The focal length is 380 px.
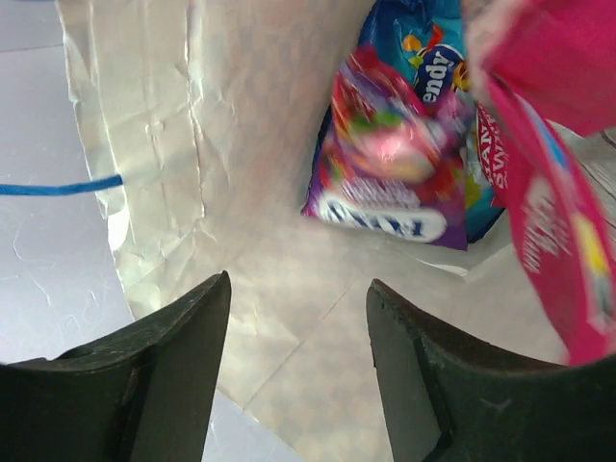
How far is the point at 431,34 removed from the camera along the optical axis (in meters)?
0.25

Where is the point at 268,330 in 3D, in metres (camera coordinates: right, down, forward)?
(-0.020, 0.060, 0.234)

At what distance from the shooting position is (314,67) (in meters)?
0.25

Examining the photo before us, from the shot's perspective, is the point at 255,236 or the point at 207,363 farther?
the point at 255,236

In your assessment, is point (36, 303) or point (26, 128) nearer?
point (36, 303)

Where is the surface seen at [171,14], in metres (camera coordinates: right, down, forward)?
(-0.052, -0.089, 0.152)

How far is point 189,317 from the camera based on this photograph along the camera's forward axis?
0.10m

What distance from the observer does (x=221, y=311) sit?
130 millimetres

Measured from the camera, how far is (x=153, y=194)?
0.18m

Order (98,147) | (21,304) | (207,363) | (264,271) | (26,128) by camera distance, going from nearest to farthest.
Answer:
1. (207,363)
2. (98,147)
3. (264,271)
4. (21,304)
5. (26,128)

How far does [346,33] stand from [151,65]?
0.16m

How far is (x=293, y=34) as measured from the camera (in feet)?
0.72

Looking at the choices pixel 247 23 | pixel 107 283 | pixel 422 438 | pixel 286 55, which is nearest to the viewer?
pixel 422 438

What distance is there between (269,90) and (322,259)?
0.418ft

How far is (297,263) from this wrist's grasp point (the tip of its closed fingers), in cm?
12.6

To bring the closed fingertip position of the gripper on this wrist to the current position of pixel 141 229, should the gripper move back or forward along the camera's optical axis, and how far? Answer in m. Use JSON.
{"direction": "forward", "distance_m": 0.035}

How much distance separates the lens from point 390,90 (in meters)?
0.25

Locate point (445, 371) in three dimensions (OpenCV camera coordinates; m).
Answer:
(0.025, 0.024, 0.065)

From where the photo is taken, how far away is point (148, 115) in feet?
0.54

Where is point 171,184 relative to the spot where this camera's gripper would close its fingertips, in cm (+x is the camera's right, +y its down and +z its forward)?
(-6.2, -4.3, 3.6)

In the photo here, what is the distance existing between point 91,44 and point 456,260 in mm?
284

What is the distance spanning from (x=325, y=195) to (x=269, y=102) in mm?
89

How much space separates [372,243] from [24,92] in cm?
50.2

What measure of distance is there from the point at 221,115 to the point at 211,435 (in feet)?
1.19

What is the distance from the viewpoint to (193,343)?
0.10 metres

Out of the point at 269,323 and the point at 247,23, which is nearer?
the point at 247,23

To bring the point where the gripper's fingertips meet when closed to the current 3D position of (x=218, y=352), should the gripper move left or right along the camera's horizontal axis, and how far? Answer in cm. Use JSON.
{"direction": "left", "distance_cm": 2.6}
